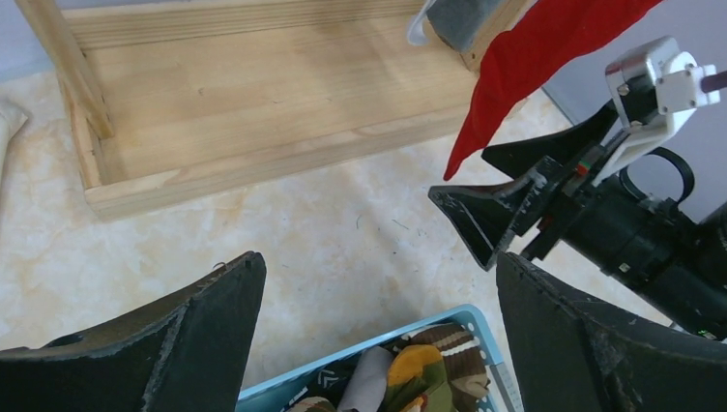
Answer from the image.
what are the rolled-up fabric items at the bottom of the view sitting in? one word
basket
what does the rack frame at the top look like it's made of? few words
light-coloured wood
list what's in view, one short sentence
A wooden rack, a hanging red cloth, a grey cloth, a blue basket of rolled fabric items, black gripper fingers and another robot arm on a pale marbled surface.
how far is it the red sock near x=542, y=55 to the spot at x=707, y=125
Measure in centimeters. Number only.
54.7
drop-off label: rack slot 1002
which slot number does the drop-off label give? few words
rack slot 1002
